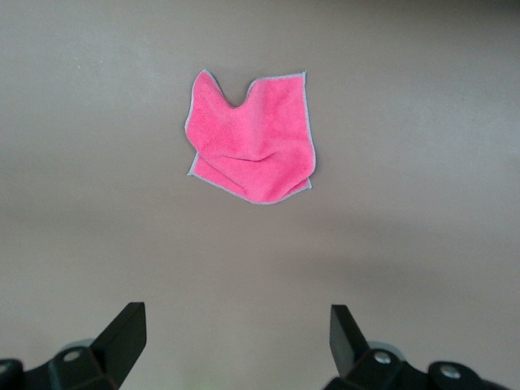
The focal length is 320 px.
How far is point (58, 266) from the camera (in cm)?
59.7
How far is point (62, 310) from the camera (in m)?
0.617
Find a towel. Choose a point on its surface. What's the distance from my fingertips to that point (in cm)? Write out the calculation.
Where the fingertips would meet: at (241, 310), depth ~ 16.4 cm
Towel: at (253, 146), depth ~ 53.1 cm
Forward = object depth - fingertip depth = 53.1 - 16.4 = 36.7 cm
Right of the fingertips ~ -0.3 cm
Down from the fingertips ~ -14.3 cm
Total distance = sqrt(forward**2 + right**2 + down**2) = sqrt(36.7**2 + (-0.3)**2 + (-14.3)**2) = 39.4 cm
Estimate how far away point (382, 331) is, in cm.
62.5
